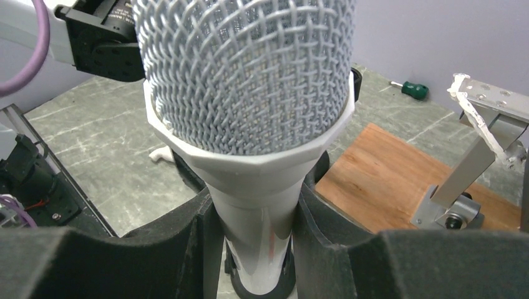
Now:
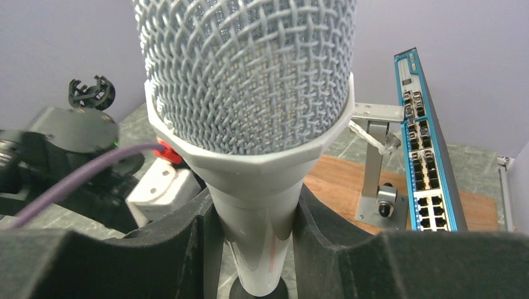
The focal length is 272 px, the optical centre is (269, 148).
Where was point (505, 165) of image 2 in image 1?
out of view
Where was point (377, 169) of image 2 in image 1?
[470, 177]
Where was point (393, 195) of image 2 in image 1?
[474, 212]
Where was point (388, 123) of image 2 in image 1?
[526, 126]
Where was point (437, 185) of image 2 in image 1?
out of view
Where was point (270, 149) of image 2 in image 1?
moved
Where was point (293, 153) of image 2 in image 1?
moved
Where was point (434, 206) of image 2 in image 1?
out of view
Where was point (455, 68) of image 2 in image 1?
out of view
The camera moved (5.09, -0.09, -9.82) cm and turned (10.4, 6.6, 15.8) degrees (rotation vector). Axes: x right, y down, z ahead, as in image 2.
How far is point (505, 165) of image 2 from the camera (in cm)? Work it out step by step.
Match in image 1: out of view, so can't triangulate
Estimated depth ≈ 67.9 cm
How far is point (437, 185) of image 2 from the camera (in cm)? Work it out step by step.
Match in image 1: out of view, so can't triangulate
Estimated depth ≈ 31.5 cm
